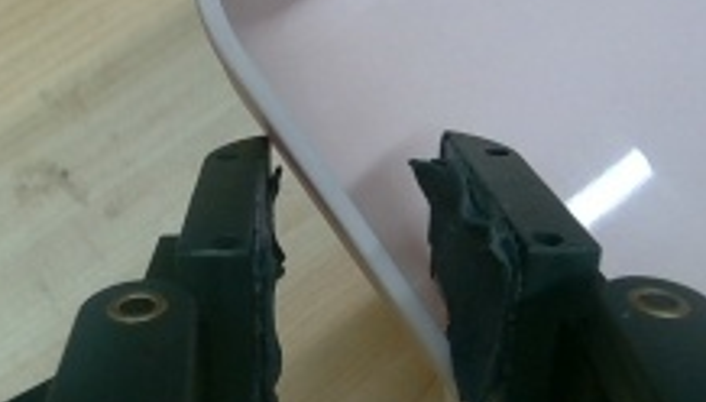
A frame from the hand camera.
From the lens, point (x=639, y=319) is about 7.6 cm away.
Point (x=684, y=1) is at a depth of 18.4 cm.
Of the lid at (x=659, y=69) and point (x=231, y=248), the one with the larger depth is the lid at (x=659, y=69).
